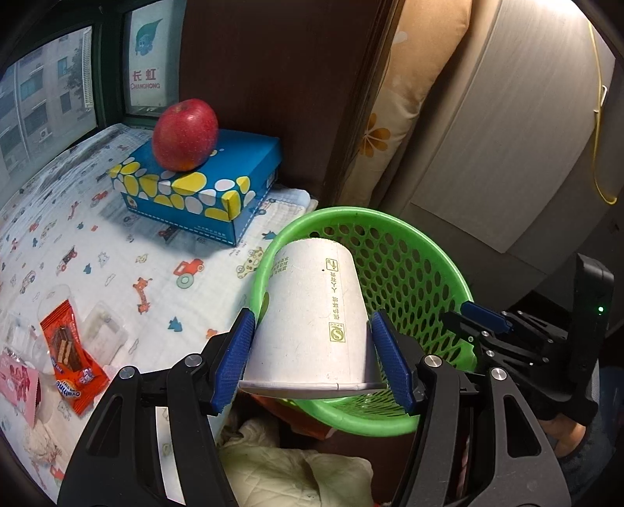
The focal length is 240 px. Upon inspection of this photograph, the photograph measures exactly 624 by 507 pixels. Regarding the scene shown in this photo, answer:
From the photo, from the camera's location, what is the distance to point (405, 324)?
1.205 feet

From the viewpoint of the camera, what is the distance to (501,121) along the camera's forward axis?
350mm

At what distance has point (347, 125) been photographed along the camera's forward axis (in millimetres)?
308

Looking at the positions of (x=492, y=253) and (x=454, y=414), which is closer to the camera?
(x=454, y=414)

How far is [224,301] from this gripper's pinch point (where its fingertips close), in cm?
15.6

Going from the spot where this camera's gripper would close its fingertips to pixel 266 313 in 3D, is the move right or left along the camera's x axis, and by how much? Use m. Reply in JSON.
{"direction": "left", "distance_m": 0.024}

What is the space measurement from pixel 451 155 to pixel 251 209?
465 millimetres

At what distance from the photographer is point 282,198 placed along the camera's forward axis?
36.7cm

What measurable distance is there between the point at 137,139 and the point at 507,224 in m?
1.023

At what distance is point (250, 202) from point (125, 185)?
7.43 inches

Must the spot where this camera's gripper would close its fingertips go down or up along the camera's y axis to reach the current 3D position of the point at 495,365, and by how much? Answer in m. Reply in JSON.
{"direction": "down", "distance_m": 0.039}

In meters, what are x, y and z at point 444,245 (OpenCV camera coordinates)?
(0.390, -0.020, 0.649)

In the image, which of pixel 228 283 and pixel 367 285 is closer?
pixel 228 283

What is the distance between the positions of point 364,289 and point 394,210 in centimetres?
40.4

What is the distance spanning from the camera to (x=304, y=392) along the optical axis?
93 millimetres

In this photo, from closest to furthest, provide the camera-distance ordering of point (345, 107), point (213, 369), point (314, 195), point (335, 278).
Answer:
point (213, 369)
point (335, 278)
point (345, 107)
point (314, 195)

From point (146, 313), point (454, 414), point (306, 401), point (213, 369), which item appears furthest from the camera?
point (146, 313)

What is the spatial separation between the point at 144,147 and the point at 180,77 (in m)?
0.140

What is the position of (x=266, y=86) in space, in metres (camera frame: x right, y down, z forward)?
(-0.067, -0.235, 0.277)

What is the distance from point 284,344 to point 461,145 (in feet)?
1.852

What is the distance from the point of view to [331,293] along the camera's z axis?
0.397ft

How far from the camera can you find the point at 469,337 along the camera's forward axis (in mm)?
161

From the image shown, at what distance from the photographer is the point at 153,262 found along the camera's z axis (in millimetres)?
263

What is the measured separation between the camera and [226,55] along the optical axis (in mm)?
248

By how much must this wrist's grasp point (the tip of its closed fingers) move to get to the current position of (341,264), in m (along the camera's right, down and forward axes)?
(0.016, -0.028, 0.008)

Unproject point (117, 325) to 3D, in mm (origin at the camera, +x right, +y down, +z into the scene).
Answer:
(-229, 85, 201)

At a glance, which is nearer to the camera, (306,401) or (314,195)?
(306,401)
